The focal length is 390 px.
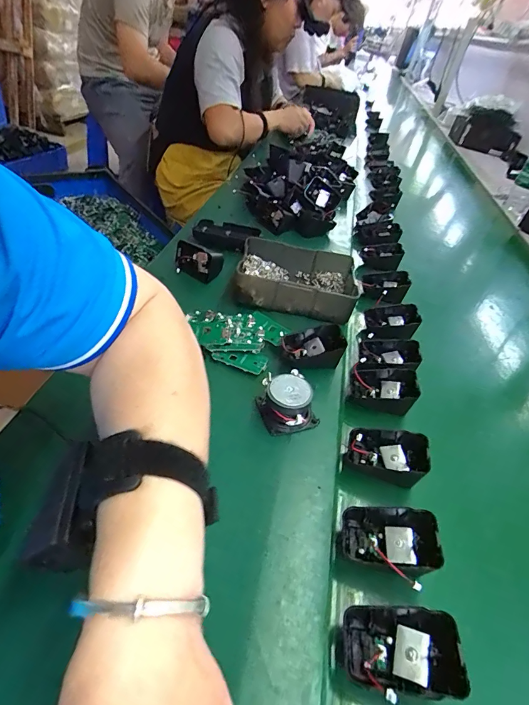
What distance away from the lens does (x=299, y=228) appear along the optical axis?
0.712m

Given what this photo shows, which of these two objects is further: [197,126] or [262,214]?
[197,126]

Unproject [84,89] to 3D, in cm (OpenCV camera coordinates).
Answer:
(-73.2, -107.2, 157.0)

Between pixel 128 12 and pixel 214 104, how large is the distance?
0.799 metres

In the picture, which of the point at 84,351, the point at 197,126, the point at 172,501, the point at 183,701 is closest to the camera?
the point at 183,701

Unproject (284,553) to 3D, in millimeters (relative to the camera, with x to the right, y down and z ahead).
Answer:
(15, 152, 291)

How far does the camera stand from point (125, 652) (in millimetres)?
156

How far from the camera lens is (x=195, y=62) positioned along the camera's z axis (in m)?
0.960

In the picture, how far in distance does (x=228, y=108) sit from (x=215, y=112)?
3.5 cm

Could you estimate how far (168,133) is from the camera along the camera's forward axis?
1.206m

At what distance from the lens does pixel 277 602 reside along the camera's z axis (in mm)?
268

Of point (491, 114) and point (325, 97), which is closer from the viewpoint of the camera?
point (325, 97)

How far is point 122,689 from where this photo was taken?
14.9 centimetres

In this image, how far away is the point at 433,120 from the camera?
208.7 centimetres

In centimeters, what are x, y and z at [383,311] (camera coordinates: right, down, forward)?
(16.3, -5.6, 52.6)

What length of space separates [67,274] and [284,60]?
6.398 ft

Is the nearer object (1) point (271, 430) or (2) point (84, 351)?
(2) point (84, 351)

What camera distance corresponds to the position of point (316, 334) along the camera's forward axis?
44.9 centimetres

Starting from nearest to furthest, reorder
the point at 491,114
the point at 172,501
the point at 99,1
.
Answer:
the point at 172,501
the point at 99,1
the point at 491,114

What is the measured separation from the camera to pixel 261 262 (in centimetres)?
57.7

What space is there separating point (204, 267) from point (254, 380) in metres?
0.213

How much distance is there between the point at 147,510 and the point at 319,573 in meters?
0.159

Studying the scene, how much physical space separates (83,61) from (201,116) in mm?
904
